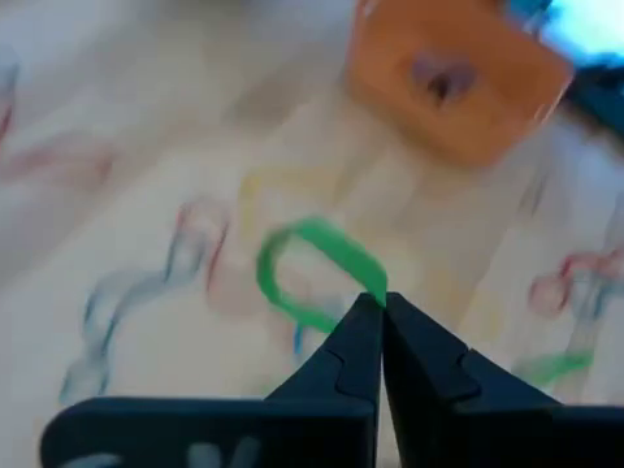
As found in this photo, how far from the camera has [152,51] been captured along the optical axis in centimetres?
40.6

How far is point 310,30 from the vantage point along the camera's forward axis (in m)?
0.464

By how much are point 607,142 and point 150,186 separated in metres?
0.509

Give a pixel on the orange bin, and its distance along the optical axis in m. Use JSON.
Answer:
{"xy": [454, 76], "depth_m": 0.470}

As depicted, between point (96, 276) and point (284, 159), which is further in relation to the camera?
point (284, 159)

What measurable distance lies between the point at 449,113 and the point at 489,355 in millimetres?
215

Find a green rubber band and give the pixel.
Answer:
[313, 271]

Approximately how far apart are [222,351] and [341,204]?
15.9cm

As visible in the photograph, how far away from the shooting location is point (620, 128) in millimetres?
486

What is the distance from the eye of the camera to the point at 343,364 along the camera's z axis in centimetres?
6.7

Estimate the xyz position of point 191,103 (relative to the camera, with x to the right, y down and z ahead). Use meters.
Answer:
(-0.109, -0.119, 0.389)

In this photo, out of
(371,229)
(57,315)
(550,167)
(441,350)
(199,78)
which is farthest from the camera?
(550,167)

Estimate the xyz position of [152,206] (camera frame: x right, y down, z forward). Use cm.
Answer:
(-12.6, -2.2, 33.8)

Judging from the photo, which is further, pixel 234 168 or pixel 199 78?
pixel 199 78

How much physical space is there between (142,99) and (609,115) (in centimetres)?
51.7

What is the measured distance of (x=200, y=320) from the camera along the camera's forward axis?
1.006 ft

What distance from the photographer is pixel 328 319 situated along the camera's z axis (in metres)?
0.326

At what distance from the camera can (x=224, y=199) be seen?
1.157 feet

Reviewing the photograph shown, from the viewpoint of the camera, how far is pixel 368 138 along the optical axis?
1.357 ft
